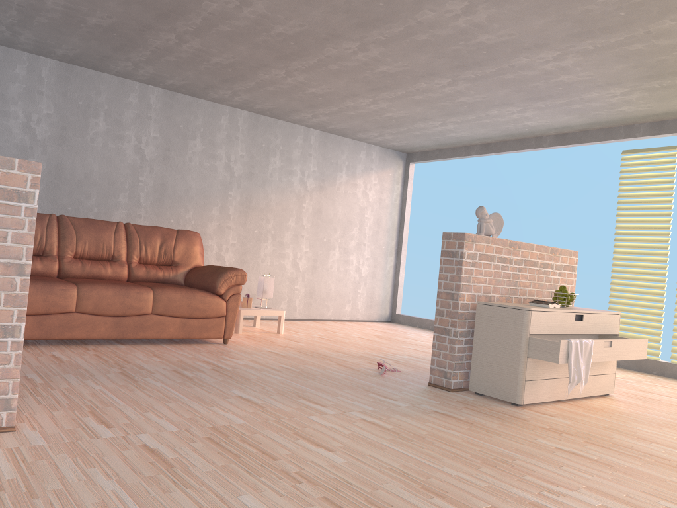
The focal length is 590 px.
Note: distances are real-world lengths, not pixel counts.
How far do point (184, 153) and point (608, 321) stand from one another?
15.0 ft

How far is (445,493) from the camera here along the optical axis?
207cm

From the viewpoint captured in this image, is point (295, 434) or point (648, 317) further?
point (648, 317)

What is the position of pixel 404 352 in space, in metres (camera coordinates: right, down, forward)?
(0.62, 0.93, 5.50)

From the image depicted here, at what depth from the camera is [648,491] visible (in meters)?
2.28

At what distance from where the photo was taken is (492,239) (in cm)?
406

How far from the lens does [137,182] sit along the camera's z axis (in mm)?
6180

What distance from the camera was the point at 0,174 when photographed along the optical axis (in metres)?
2.22

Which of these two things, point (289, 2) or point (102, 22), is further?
point (102, 22)

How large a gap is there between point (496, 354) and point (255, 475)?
2125 mm

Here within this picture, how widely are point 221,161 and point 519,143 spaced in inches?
139

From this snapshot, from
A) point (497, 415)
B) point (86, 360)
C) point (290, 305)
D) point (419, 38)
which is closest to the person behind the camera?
point (497, 415)

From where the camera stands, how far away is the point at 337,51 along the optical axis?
471cm

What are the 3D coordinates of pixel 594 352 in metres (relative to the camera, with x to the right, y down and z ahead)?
(1.60, 0.62, 3.68)

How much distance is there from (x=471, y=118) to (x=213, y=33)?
2.98 metres

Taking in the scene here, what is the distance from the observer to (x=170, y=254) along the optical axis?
5354 mm

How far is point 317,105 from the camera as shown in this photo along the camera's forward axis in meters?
6.39

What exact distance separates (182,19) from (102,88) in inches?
78.3

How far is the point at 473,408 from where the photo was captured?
11.3 feet

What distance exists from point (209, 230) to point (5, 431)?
4546mm

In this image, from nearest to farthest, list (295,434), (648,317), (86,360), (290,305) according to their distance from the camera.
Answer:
(295,434) → (86,360) → (648,317) → (290,305)

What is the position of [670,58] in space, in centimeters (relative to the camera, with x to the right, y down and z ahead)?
(239, -141, 423)

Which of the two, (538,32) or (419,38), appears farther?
(419,38)
